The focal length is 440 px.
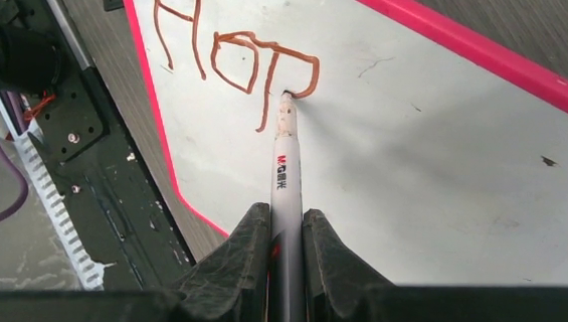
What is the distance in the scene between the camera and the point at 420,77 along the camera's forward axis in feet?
0.444

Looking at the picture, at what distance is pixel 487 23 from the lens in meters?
0.323

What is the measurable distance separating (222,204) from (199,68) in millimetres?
136

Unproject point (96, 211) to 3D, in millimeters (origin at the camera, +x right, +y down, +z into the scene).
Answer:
(-191, 52, 446)

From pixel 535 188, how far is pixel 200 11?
0.465 ft

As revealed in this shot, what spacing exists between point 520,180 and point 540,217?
0.065ft

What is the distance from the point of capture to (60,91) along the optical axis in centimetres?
44.3

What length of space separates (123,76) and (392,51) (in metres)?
0.356

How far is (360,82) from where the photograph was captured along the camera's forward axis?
0.502ft

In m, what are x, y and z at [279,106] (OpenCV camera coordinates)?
(-0.001, -0.022, 0.177)

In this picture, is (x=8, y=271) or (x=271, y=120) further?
(x=8, y=271)

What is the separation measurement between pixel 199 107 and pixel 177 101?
0.060 feet

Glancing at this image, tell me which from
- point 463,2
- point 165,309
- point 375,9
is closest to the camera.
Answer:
point 165,309

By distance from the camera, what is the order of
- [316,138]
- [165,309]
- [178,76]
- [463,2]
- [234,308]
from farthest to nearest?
[463,2]
[178,76]
[316,138]
[234,308]
[165,309]

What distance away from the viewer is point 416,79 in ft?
0.449

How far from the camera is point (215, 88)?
0.705 feet

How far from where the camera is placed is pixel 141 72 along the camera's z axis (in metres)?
0.425

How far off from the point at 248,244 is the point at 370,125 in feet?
0.266

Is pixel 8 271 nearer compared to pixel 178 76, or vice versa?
pixel 178 76

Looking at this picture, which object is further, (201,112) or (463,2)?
(463,2)

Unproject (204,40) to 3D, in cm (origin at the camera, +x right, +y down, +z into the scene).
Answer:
(-3.5, -5.3, 19.3)

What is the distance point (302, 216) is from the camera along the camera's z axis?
5.24 inches

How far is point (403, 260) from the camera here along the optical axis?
0.233 m
